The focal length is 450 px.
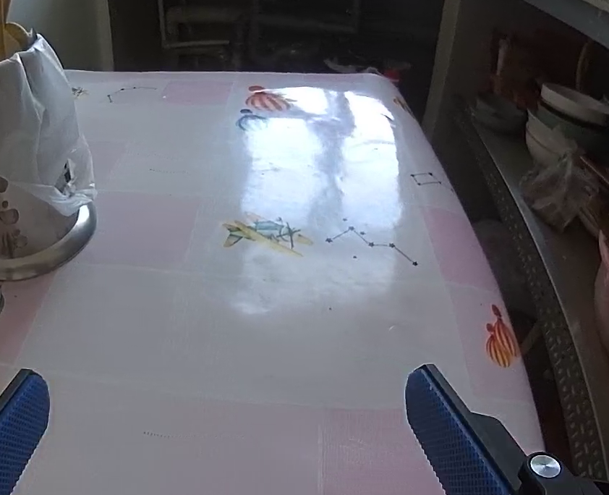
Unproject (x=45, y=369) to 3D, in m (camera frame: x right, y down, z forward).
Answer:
(-0.159, 0.077, 0.237)

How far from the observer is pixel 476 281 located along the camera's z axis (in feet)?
1.111

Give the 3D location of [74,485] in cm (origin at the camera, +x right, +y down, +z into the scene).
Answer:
(-11.6, 12.7, 18.7)

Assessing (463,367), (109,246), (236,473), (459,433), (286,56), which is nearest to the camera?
(459,433)

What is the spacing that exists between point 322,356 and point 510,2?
946 mm

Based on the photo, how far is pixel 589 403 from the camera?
1.265 ft

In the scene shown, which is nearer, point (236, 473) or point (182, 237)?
point (236, 473)

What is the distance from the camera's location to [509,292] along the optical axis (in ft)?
3.029

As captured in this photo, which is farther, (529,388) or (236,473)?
(529,388)

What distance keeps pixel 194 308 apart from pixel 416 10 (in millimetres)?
1425

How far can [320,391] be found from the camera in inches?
10.05

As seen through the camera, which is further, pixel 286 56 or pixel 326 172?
pixel 286 56

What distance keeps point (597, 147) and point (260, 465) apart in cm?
73.3

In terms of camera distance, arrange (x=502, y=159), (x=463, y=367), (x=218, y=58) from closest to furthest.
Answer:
(x=463, y=367) → (x=502, y=159) → (x=218, y=58)

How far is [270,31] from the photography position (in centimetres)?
141.9

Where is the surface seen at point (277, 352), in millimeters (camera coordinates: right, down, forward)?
(-16, 65, 273)

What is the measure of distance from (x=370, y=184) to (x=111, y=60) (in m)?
1.156

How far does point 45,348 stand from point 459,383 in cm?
26.9

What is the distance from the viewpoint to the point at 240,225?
36.0 centimetres

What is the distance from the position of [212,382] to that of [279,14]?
4.662 ft

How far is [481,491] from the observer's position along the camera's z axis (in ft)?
0.238

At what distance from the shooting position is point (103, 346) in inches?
10.17

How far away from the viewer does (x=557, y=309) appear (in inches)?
19.44
